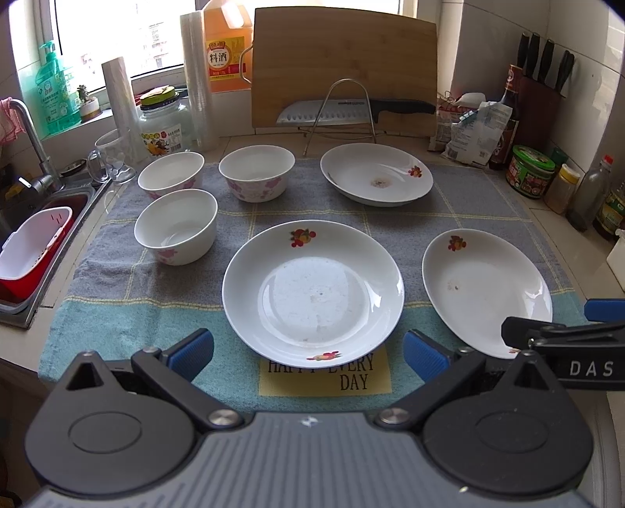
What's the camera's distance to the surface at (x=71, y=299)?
roughly 27.5 cm
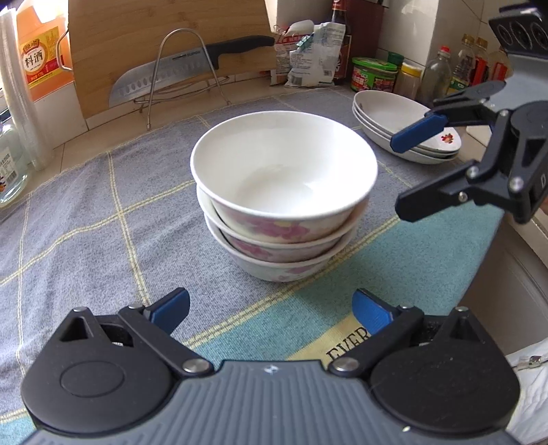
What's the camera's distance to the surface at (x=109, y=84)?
roughly 27.2 cm
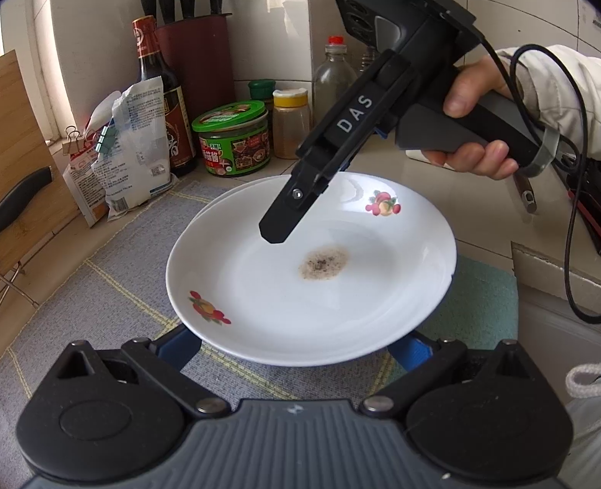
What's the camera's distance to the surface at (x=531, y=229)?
roughly 26.2 cm
